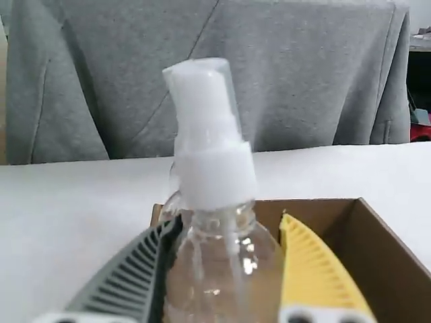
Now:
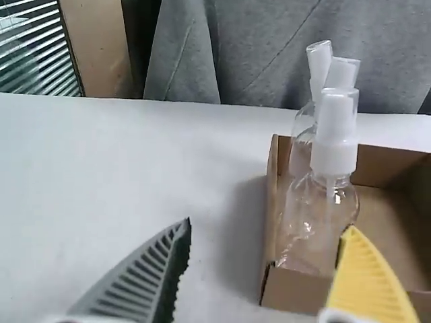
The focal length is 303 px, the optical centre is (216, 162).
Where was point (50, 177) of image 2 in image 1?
out of view
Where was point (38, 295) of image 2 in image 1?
out of view
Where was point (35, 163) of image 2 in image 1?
out of view
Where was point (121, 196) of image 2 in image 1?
out of view
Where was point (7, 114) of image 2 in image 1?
out of view
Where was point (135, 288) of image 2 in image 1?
on the gripper
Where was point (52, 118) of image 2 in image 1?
out of view
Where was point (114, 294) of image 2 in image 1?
on the gripper
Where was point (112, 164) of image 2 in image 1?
out of view
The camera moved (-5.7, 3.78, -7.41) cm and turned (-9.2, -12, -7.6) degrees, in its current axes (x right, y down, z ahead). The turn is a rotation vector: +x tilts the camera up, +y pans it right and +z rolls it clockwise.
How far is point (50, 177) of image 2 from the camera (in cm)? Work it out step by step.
Same point in image 1: out of view, so can't triangulate
Depth ~ 34.0 cm
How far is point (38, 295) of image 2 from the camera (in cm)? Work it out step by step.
Same point in image 1: out of view, so can't triangulate
Depth ~ 23.6 cm
